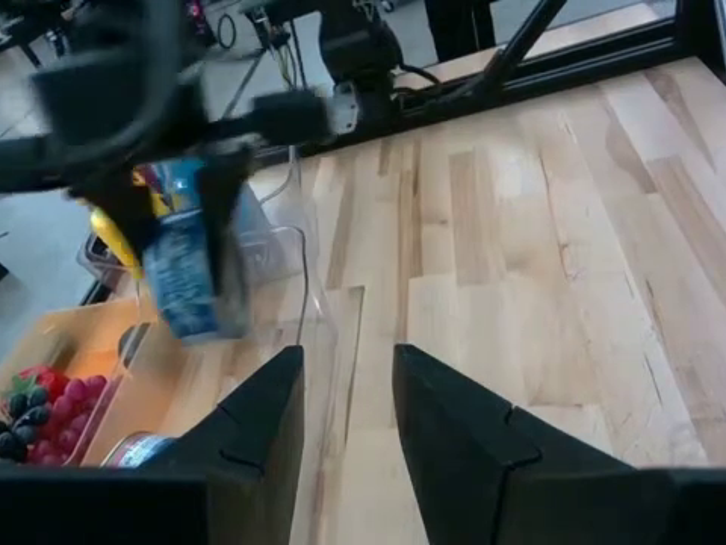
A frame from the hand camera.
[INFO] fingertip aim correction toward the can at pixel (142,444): left 0.124m, down 0.168m
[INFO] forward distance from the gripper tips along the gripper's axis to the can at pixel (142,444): 0.180m
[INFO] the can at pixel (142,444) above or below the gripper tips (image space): below
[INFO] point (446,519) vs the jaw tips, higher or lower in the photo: lower
